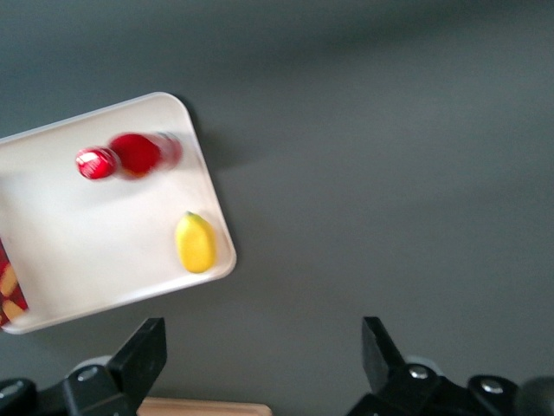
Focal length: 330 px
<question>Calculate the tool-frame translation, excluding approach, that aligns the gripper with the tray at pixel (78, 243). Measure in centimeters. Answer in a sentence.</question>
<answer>Go 28 centimetres left and 4 centimetres down.</answer>
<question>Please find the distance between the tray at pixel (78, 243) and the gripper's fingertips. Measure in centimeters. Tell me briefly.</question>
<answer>42 centimetres away.</answer>
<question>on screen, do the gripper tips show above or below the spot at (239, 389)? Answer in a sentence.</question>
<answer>The gripper tips appear above the spot at (239, 389) in the photo.</answer>
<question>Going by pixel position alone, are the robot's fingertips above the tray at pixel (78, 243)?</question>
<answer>No.</answer>
